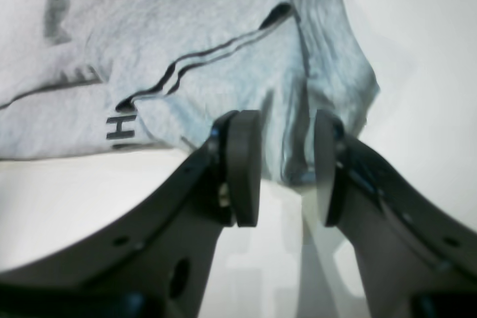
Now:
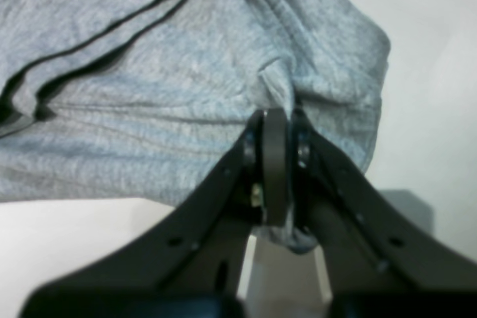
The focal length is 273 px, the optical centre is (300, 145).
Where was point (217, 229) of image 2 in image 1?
on the gripper
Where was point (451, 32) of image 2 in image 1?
out of view
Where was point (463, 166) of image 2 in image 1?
out of view
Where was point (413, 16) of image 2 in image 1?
out of view
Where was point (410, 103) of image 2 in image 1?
out of view
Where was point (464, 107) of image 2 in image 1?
out of view
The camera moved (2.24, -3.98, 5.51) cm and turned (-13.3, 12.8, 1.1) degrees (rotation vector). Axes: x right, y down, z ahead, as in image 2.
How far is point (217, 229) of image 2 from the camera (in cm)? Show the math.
Same point in image 1: it moves with the camera, so can't triangulate
Depth by eye ≈ 6.5 cm
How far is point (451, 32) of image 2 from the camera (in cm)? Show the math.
Same point in image 1: out of view, so can't triangulate
Depth by eye ≈ 11.4 cm
